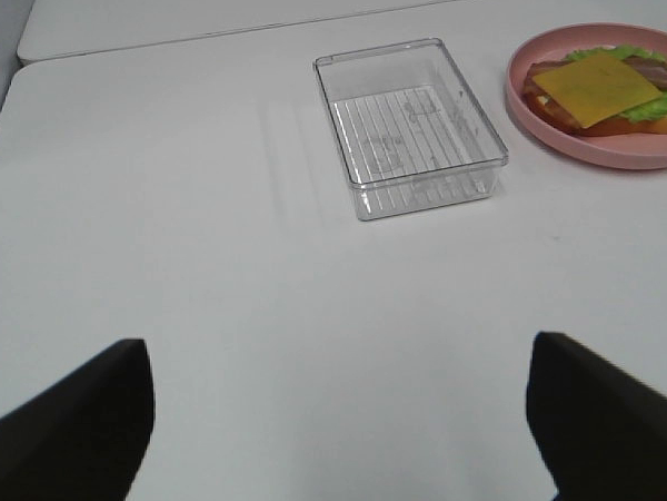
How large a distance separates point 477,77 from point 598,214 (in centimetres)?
21.4

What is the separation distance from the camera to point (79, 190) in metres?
0.51

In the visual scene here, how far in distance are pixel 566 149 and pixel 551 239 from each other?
0.10 m

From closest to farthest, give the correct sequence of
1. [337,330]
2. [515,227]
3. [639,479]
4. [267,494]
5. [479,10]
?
[639,479] → [267,494] → [337,330] → [515,227] → [479,10]

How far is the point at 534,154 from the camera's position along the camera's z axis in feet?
1.68

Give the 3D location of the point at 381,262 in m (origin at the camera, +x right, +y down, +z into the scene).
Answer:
(0.039, 0.009, 0.444)

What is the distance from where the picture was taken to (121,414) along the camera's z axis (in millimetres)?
106

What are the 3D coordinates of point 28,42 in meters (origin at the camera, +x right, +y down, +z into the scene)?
(-0.379, -0.258, 0.682)

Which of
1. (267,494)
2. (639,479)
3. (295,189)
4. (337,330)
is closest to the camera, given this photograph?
(639,479)

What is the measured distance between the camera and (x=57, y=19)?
28.13 inches

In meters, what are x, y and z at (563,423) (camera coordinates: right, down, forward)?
(0.044, 0.033, 0.107)

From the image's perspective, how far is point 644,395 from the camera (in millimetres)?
91

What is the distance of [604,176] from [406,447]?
30.5 centimetres

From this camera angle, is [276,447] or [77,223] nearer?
[276,447]

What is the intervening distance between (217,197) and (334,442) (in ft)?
0.81

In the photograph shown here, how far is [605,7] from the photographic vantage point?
2.175 feet

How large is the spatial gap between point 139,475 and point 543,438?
304mm

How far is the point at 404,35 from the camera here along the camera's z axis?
0.65m

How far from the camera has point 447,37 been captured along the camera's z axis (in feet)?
2.11

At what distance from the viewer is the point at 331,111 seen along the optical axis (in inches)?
20.01

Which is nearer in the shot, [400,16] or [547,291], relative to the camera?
[547,291]

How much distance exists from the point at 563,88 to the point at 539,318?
0.24 metres

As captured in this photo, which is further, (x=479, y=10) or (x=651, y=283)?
(x=479, y=10)
